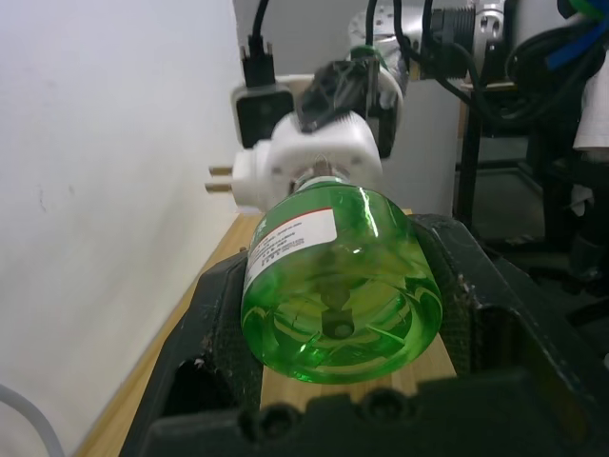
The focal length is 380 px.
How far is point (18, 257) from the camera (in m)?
0.250
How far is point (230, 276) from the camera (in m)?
0.083
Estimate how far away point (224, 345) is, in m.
0.068
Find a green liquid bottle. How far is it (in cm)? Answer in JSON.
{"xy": [341, 305], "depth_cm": 8.0}
